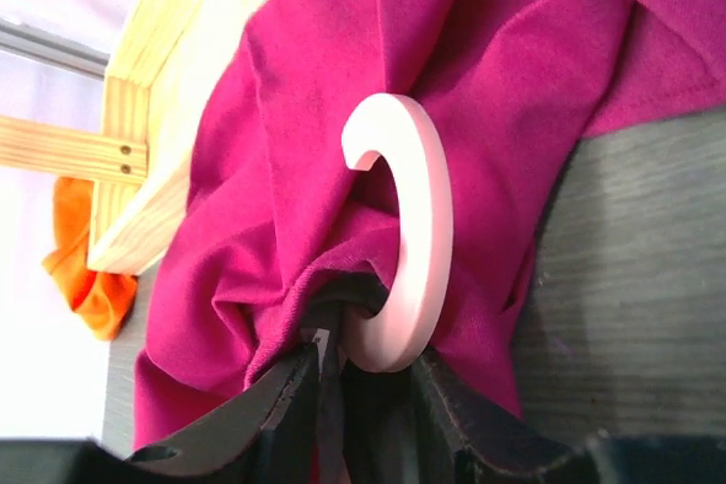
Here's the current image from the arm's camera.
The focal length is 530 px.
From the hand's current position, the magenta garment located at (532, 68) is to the right.
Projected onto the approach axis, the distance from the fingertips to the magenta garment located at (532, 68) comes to 2.4 inches.
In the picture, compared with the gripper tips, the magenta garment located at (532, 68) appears higher.
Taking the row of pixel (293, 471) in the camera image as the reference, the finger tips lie above it.
